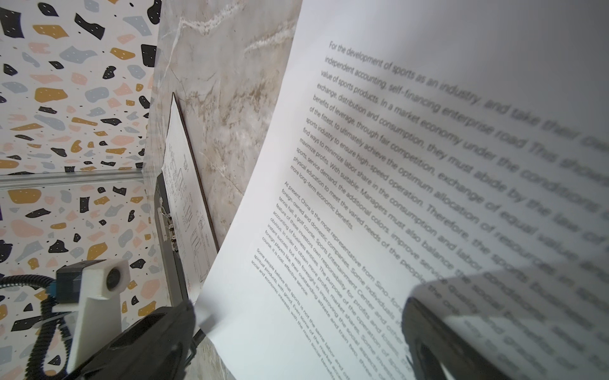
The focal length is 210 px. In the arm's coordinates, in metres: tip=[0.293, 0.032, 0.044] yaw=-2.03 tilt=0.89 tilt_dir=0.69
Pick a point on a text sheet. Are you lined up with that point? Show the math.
Text sheet: at (362, 165)
Going straight down, the gripper lands at: (348, 276)
Offset right in the picture ≈ 0.007 m
Offset up in the picture ≈ 0.059 m
Picture right, in the arm's axes = (cos(yaw), sin(yaw)) = (cos(-2.03), sin(-2.03)) = (-0.443, -0.896)
Picture up, in the arm's axes = (-sin(yaw), cos(yaw)) = (0.896, -0.443)
Move = offset right * picture right + offset up * picture up = 0.007 * (-0.443, -0.896) + 0.059 * (0.896, -0.443) = (0.050, -0.032) m
New position = tip + move = (0.293, 0.032) + (0.050, -0.032) = (0.343, 0.000) m
Length of the move = sqrt(0.050^2 + (-0.032)^2) = 0.059 m
Lined up (within 0.02 m)? 0.059 >= 0.02, so no
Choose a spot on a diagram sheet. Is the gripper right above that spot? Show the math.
Diagram sheet: at (184, 197)
Going straight down, the gripper lands at: (348, 276)
Offset right in the picture ≈ -0.331 m
Offset up in the picture ≈ -0.003 m
Picture right, in the arm's axes = (cos(yaw), sin(yaw)) = (cos(-2.03), sin(-2.03)) = (-0.443, -0.896)
Picture up, in the arm's axes = (-sin(yaw), cos(yaw)) = (0.896, -0.443)
Move = offset right * picture right + offset up * picture up = -0.331 * (-0.443, -0.896) + (-0.003) * (0.896, -0.443) = (0.144, 0.298) m
New position = tip + move = (0.293, 0.032) + (0.144, 0.298) = (0.437, 0.330) m
Length of the move = sqrt(0.144^2 + 0.298^2) = 0.331 m
Lined up (within 0.02 m)? 0.331 >= 0.02, so no
